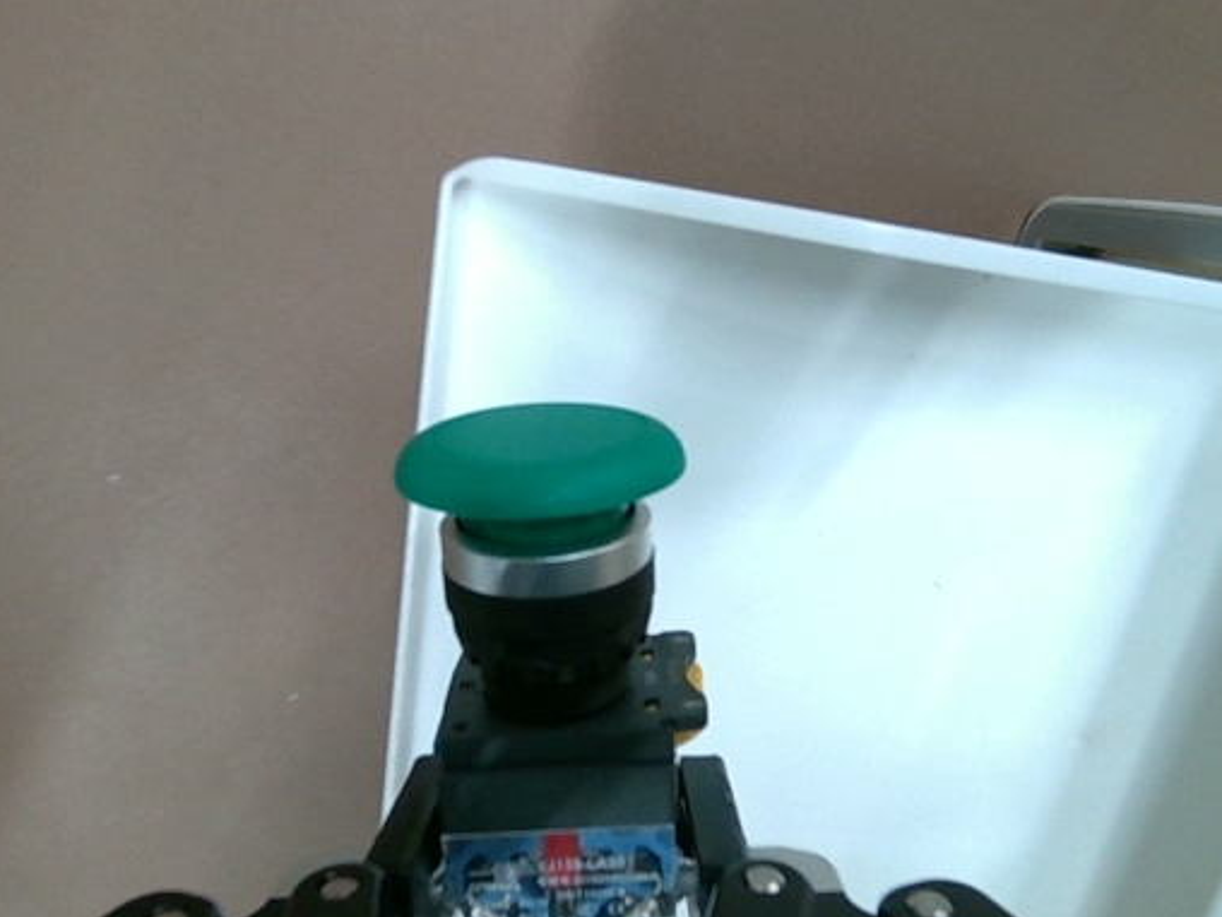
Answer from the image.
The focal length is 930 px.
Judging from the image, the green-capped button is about 39 mm long.
